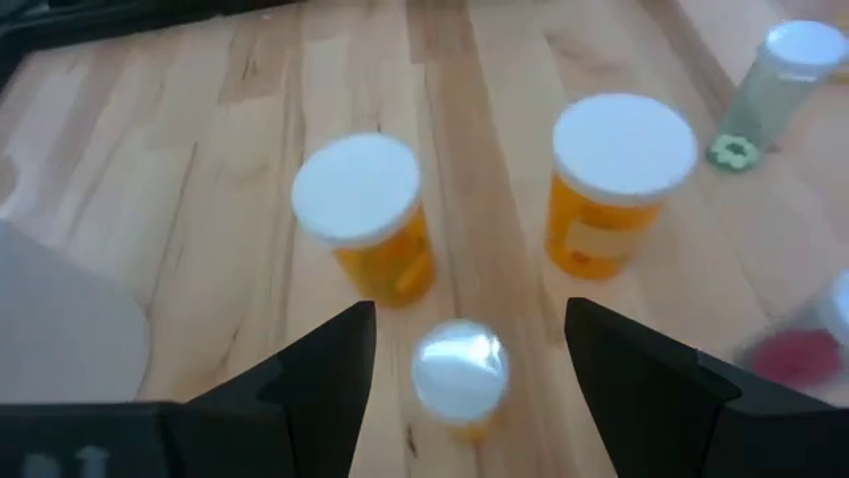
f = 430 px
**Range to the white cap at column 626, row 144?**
13.8 centimeters.

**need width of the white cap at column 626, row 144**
4.4 centimeters.

